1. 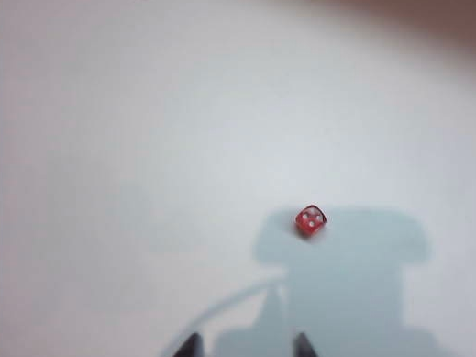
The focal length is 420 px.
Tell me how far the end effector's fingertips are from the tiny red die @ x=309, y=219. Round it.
12 cm.
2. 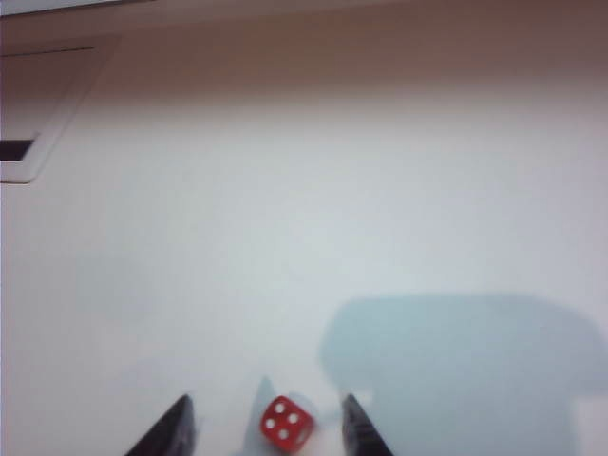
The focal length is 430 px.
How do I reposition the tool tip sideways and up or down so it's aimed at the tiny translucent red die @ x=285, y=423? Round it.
Shift it 0 cm to the right and 3 cm down.
